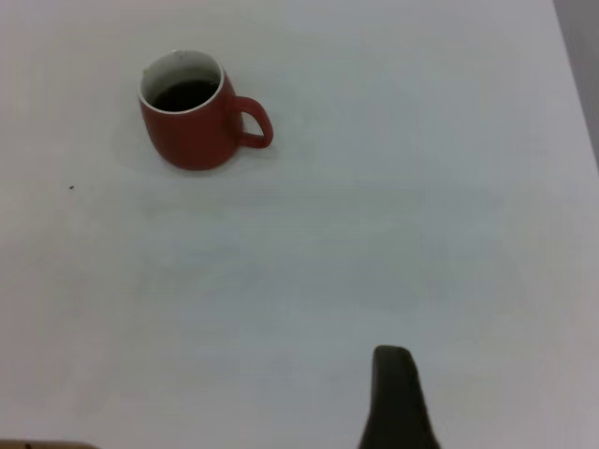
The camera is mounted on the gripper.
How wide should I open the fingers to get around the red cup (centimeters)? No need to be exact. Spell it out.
nine centimetres
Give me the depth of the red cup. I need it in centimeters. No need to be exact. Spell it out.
fifty-three centimetres
